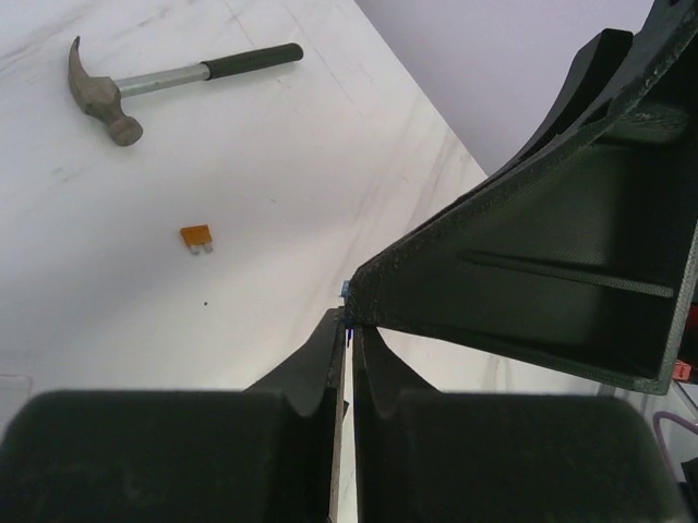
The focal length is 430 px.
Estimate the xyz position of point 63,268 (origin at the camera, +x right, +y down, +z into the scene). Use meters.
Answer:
(-0.156, 0.003, 0.231)

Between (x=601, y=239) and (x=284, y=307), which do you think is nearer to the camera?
(x=601, y=239)

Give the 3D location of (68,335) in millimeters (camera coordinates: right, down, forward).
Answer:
(-145, 37, 218)

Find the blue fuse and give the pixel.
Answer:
(346, 290)

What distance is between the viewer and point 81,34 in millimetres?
312

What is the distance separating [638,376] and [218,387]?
8.41 inches

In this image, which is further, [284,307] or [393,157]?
[393,157]

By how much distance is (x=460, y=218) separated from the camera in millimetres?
112

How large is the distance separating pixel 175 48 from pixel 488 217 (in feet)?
1.160

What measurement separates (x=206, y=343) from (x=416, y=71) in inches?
20.26

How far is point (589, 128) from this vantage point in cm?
10.0

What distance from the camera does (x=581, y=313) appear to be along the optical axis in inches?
4.28

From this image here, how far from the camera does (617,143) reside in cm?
10.2

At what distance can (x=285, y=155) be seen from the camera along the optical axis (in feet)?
1.229

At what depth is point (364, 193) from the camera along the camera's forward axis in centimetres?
41.3

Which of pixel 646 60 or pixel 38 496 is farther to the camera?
pixel 646 60

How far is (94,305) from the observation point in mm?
232

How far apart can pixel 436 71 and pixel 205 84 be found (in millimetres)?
359

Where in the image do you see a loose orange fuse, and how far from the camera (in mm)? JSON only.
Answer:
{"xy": [195, 236], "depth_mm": 284}
